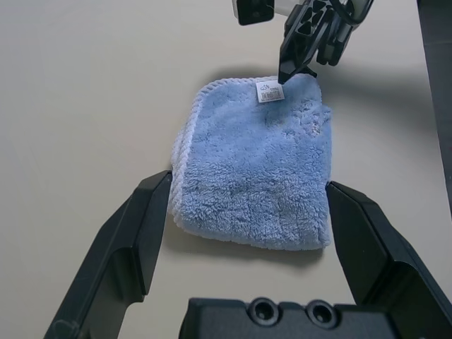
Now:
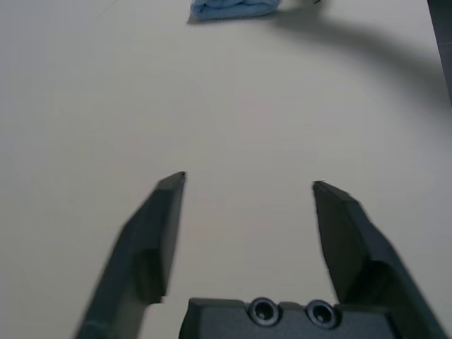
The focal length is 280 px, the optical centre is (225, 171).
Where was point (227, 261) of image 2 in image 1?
[201, 280]
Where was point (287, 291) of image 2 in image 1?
hidden
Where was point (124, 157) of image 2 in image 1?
[95, 160]
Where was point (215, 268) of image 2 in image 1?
[187, 287]
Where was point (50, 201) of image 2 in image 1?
[12, 208]
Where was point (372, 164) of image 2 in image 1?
[356, 176]
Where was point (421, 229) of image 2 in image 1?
hidden
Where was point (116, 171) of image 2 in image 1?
[85, 175]
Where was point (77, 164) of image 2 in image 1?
[43, 167]
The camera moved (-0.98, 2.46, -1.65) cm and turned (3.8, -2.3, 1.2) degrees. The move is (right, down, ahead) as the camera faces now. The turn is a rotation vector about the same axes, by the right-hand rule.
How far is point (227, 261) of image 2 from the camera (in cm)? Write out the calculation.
In image 1: (201, 280)
Lens distortion: small
Without the rotation = (201, 280) rotated by (-3.8, 2.3, -1.2) degrees = (214, 302)
Parallax in y = 302 − 261 = 41 px
Pixels from centre = 302 − 171 = 131 px
Depth = (focal length × move down − pixels from centre × move ahead) / parallax = (280 × 2.46 − 131 × (-1.65)) / 41 = (688.8 − (-216.15)) / 41 = 904.95 / 41 = 22.1 cm
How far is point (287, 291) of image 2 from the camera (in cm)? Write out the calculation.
In image 1: hidden, so can't triangulate
Depth by eye ≈ 20.3 cm
